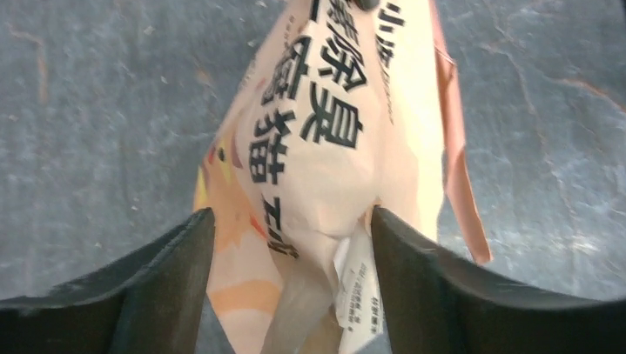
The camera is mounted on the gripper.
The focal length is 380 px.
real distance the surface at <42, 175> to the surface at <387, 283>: 34.9 cm
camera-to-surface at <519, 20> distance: 33.5 cm
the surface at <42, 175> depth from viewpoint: 33.7 cm
